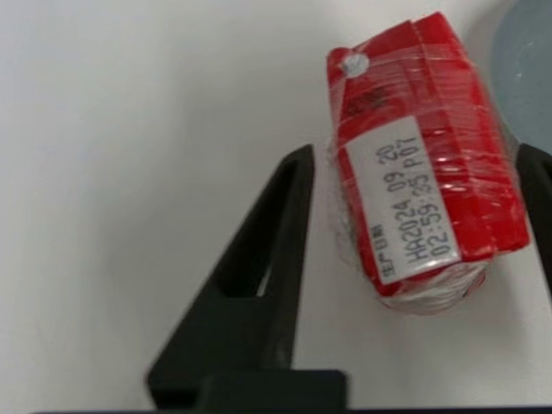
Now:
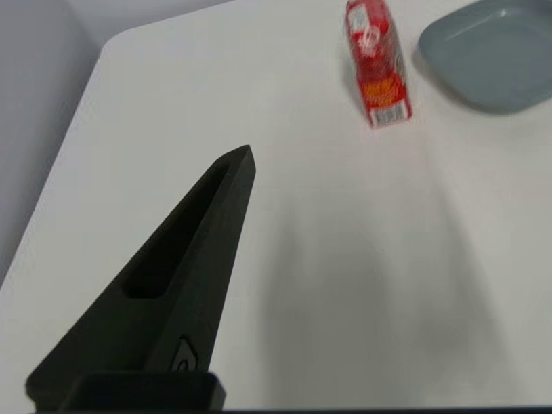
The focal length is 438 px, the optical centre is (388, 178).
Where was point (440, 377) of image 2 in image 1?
out of view
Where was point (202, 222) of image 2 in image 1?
on the gripper
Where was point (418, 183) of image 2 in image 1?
out of view
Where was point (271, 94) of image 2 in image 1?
[130, 187]
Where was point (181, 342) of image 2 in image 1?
on the gripper
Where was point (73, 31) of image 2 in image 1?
out of view
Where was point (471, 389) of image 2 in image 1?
out of view
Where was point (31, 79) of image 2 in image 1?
out of view
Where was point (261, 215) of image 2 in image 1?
out of view
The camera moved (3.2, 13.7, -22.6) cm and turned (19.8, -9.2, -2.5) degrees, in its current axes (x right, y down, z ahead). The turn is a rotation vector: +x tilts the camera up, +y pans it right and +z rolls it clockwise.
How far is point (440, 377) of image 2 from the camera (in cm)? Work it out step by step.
Same point in image 1: out of view, so can't triangulate
Depth: about 22.1 cm
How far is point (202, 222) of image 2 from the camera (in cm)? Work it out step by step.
Same point in image 1: it moves with the camera, so can't triangulate
Depth: about 9.1 cm
